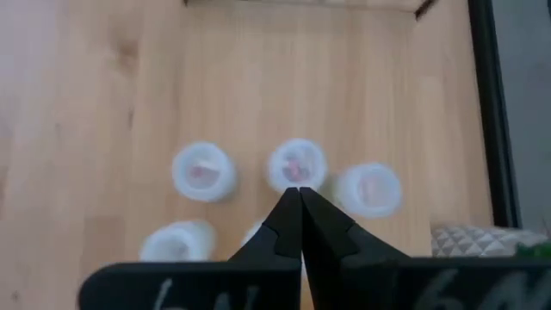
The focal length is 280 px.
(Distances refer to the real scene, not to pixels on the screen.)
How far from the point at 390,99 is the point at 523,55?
33.9cm

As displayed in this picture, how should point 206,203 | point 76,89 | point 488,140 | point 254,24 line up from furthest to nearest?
point 488,140 > point 76,89 > point 254,24 > point 206,203

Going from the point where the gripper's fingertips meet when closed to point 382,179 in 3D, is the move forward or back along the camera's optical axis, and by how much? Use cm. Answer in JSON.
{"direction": "forward", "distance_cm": 4.9}

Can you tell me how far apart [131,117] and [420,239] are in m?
0.34

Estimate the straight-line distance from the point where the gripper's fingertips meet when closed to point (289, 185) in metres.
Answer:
0.04

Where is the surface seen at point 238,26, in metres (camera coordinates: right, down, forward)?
(-0.029, -0.101, 0.220)

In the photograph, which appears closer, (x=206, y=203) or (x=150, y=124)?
(x=206, y=203)

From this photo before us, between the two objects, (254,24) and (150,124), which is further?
(150,124)

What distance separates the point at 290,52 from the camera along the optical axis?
8.66 inches

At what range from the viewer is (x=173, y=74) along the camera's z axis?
364 mm

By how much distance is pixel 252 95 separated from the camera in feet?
0.70

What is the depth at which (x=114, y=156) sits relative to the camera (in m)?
0.34

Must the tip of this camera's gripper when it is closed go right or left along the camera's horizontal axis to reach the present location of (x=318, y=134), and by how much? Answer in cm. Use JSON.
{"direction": "right", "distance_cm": 2.3}

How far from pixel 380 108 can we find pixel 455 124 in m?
0.23

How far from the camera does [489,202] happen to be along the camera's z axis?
0.37m

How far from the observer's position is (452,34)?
40.4 cm

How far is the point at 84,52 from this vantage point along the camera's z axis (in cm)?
35.9

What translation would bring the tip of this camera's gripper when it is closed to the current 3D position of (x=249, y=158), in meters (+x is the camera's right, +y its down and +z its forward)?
(-0.029, -0.015, 0.098)

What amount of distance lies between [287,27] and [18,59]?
1.175 ft

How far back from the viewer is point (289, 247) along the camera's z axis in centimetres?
6.3

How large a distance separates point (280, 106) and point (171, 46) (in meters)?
0.23

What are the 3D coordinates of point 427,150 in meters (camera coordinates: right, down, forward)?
(0.206, -0.006, 0.375)

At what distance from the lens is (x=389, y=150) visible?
0.21 m

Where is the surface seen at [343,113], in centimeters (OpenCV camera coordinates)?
(5.3, -3.2, 21.6)

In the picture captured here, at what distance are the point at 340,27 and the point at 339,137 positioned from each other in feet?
0.30

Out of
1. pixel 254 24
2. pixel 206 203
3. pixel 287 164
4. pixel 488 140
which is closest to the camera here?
pixel 287 164

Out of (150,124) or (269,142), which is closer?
(269,142)
